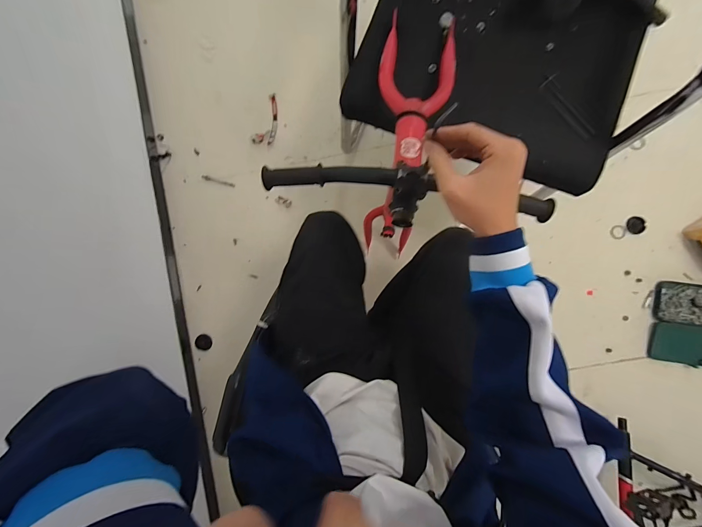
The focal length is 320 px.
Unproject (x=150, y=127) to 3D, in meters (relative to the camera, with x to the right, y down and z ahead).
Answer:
(-0.658, -0.448, 1.042)

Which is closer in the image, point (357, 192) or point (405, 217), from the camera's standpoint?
point (405, 217)

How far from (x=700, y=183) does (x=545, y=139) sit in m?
0.85

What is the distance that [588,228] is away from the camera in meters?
1.00

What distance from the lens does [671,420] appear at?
996mm

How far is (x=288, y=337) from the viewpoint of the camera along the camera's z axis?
517 millimetres

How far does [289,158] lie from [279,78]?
249 mm

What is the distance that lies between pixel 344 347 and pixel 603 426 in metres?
0.36

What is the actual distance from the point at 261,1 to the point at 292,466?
1.23 meters

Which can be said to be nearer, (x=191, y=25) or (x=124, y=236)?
(x=124, y=236)

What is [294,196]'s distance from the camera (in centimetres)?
103.2

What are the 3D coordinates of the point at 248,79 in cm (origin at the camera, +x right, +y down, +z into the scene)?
(-32.9, -59.2, 102.0)

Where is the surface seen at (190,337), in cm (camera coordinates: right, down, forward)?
(-51.6, 23.8, 102.2)

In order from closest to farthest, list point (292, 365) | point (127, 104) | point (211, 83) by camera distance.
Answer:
point (292, 365) < point (127, 104) < point (211, 83)

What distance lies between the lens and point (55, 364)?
48.5cm

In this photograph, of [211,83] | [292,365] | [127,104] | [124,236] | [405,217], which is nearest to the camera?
[405,217]

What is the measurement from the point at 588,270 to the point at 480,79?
77.3 centimetres

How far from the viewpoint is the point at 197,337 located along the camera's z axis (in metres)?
1.03

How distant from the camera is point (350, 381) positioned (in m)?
0.48

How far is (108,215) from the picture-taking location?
2.369 feet

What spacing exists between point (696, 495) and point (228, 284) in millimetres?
1566

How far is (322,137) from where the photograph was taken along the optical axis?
3.369 ft
